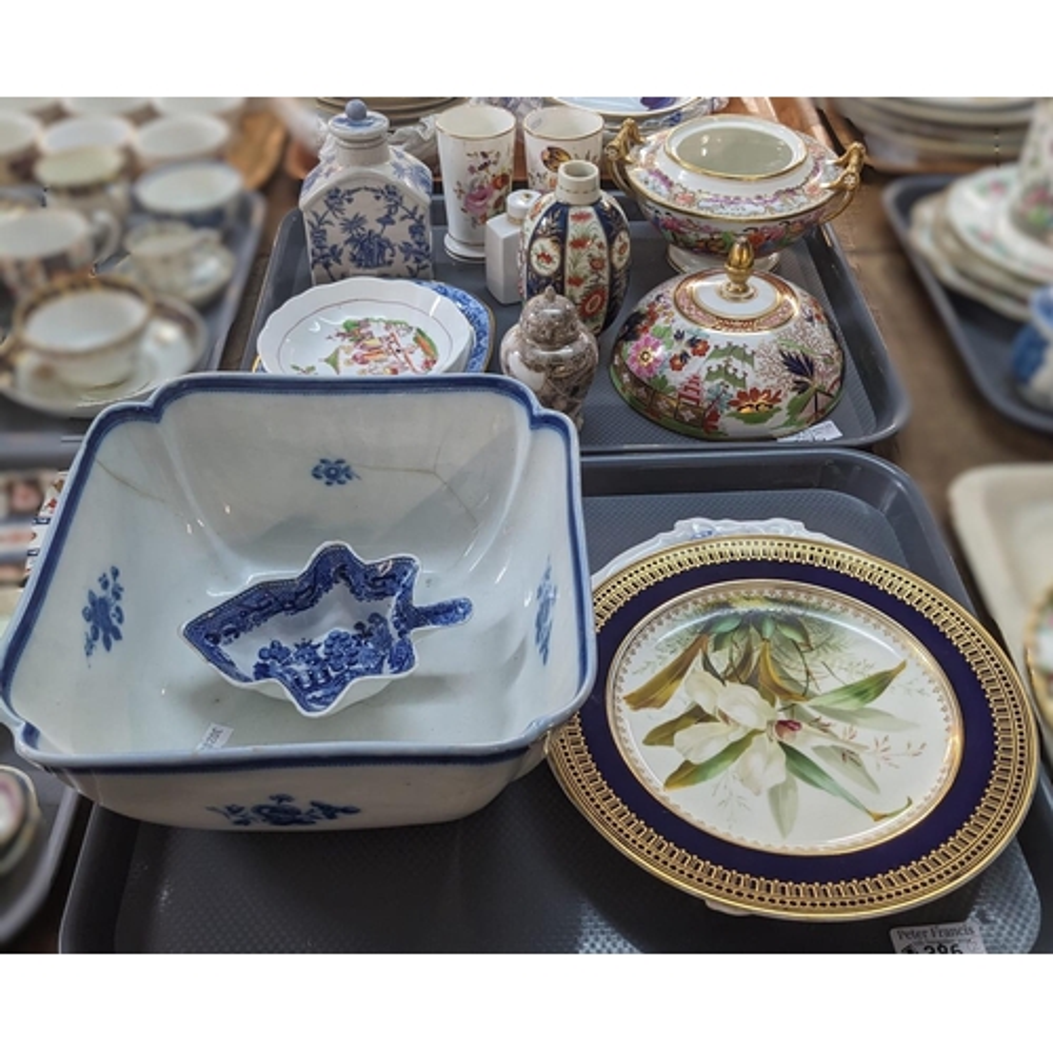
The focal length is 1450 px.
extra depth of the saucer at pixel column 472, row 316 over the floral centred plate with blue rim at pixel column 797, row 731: 22 centimeters
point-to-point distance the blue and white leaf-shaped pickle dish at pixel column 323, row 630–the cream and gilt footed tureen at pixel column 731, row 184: 39 centimeters
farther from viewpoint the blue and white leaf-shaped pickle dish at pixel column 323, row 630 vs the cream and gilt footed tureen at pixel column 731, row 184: the cream and gilt footed tureen
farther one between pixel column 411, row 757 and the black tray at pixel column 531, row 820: the black tray at pixel column 531, row 820
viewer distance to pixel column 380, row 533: 83 centimeters
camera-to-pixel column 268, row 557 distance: 83 centimeters
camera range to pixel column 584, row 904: 71 centimeters
